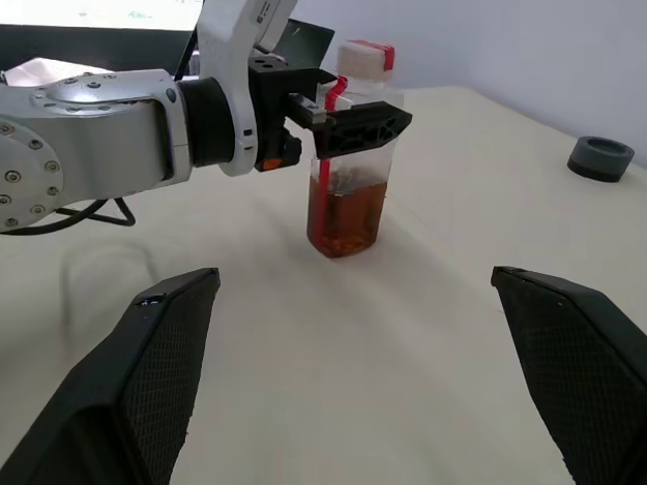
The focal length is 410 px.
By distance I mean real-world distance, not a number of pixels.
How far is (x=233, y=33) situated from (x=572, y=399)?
183 millimetres

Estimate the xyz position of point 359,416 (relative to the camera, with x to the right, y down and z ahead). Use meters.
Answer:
(0.019, 0.094, 0.219)

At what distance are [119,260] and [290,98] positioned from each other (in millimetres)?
184

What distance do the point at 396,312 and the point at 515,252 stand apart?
14.1 centimetres

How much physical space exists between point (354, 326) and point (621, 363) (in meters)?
0.21

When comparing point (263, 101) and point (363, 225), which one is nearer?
point (263, 101)

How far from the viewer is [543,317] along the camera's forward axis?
3.27 inches

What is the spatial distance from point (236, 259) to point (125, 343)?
25.8 centimetres

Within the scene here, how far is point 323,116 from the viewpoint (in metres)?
0.21

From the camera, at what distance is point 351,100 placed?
24.3cm

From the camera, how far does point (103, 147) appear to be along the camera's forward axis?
0.19 metres

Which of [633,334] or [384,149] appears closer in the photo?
[633,334]

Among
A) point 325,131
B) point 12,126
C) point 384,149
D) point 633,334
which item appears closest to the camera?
point 633,334

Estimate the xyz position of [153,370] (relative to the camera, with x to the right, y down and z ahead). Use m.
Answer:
(-0.028, 0.021, 0.065)

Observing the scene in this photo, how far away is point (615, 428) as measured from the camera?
0.06m

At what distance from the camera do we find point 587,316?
7.1cm

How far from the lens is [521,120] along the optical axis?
0.66 metres

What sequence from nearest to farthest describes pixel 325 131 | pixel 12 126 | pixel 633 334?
pixel 633 334 → pixel 12 126 → pixel 325 131

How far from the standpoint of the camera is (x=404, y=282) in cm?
31.4

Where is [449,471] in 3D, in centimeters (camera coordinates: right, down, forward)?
(6.2, 11.2, 19.8)

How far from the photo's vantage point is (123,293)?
279mm

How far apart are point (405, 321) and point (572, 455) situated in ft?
0.69

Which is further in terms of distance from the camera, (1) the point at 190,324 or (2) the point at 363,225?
(2) the point at 363,225
